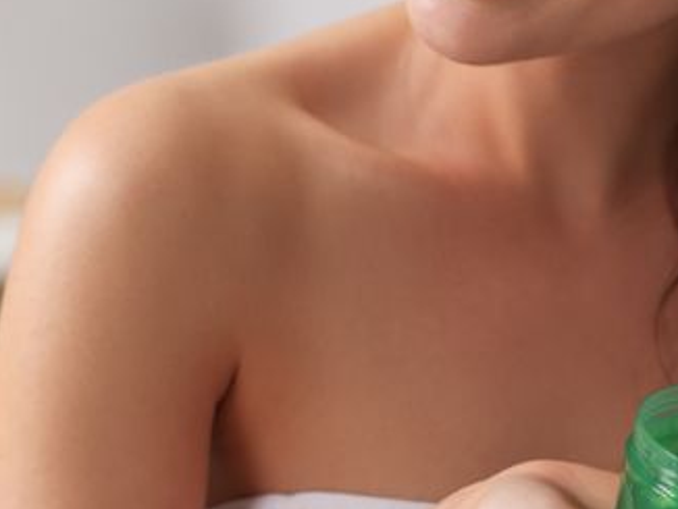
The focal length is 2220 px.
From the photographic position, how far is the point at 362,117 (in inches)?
54.1

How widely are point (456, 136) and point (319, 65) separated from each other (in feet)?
0.33

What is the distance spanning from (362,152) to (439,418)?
0.17 metres

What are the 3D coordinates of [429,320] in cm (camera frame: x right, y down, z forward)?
(5, 4, 134)

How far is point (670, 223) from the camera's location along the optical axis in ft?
4.77

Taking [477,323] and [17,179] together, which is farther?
[17,179]

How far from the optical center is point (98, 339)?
1169mm

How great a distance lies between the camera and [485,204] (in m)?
1.39

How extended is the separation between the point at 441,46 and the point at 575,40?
72 mm

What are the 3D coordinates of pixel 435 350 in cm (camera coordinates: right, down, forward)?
(6, 6, 134)

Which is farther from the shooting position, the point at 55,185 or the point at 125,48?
the point at 125,48

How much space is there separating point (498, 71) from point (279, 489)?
0.29 m

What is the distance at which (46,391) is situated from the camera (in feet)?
3.83

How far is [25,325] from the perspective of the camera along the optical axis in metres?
1.18

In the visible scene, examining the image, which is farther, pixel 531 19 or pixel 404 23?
pixel 404 23

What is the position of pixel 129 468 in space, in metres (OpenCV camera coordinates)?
(-0.11, 0.11, 1.18)

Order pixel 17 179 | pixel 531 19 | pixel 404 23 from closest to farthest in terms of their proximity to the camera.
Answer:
pixel 531 19 < pixel 404 23 < pixel 17 179

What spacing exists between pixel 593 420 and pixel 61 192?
38 cm

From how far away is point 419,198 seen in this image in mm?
1355

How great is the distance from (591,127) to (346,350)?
0.76ft

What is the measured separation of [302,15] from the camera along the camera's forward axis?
3.36 meters

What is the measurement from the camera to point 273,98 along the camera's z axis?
4.28 feet

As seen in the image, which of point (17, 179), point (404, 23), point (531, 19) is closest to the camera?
point (531, 19)
